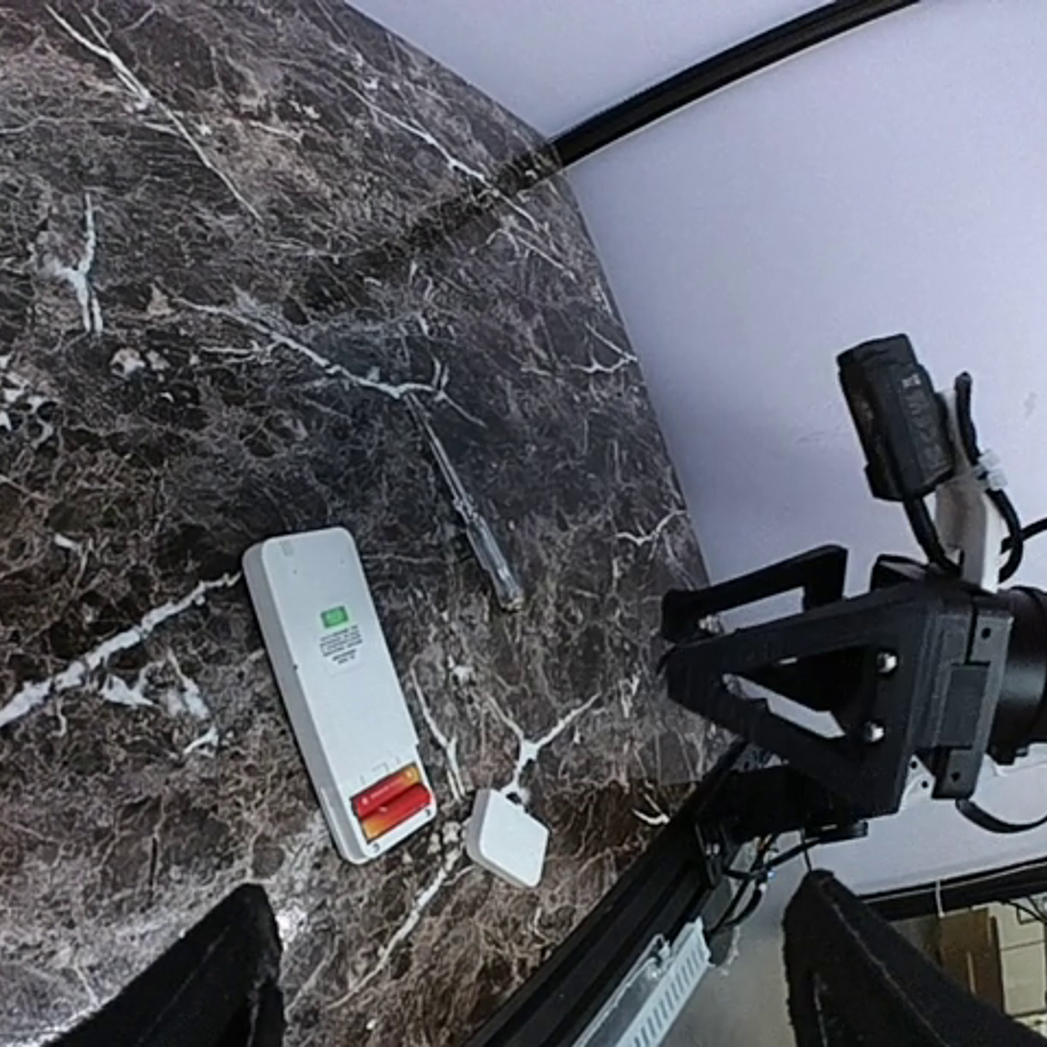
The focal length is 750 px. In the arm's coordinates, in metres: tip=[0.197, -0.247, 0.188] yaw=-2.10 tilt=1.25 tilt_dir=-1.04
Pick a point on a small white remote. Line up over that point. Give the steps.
Small white remote: pixel (330, 659)
Where the gripper would land: (46, 884)
Gap right in the picture ≈ 0.093 m
Gap up in the picture ≈ 0.106 m
Picture right, in the arm's axes = (cos(yaw), sin(yaw)) = (cos(-2.10), sin(-2.10)) = (-0.505, -0.863)
Picture up, in the arm's axes = (-sin(yaw), cos(yaw)) = (0.863, -0.505)
Move = gap right × picture right + gap up × picture up = 0.093 × (-0.505, -0.863) + 0.106 × (0.863, -0.505) = (0.045, -0.134) m
Goal = tip + move = (0.197, -0.247) + (0.045, -0.134) = (0.242, -0.381) m
Length of the move = √(0.045² + (-0.134)²) = 0.141 m
Lined up to begin with (within 0.02 m)? 0.141 ≥ 0.02, so no
